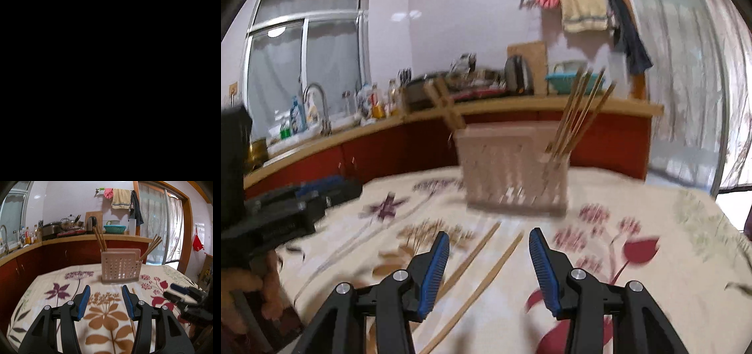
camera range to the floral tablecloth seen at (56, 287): 323 millimetres
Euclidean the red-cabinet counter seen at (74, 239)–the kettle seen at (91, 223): 353 millimetres
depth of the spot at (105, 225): 893 millimetres
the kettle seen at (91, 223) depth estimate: 852 millimetres
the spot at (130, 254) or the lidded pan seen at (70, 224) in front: the spot at (130, 254)
